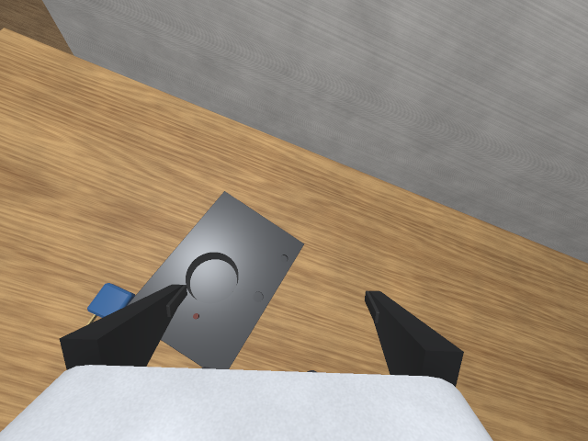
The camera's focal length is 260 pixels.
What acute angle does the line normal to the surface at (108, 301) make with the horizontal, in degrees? 90°
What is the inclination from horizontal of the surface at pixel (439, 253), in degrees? 0°
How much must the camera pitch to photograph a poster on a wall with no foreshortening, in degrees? 66°
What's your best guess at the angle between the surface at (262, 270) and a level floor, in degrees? 0°
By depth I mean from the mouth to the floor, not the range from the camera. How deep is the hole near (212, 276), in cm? 3.9 centimetres
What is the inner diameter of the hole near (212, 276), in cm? 5.3 centimetres
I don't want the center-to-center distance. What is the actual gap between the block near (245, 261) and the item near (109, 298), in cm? 0.8 centimetres
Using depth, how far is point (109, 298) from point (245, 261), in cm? 14.0 centimetres
